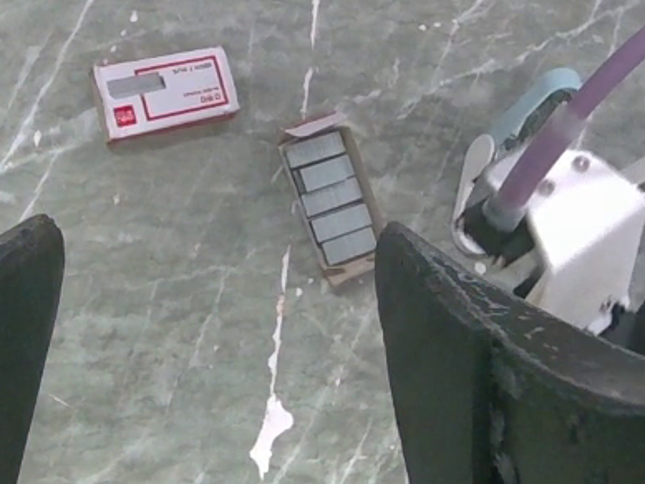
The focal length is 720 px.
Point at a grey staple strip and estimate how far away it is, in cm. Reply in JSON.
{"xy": [342, 194], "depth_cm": 38.7}
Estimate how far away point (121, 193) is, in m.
0.359
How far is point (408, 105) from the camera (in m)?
0.419
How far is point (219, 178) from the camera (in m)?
0.376
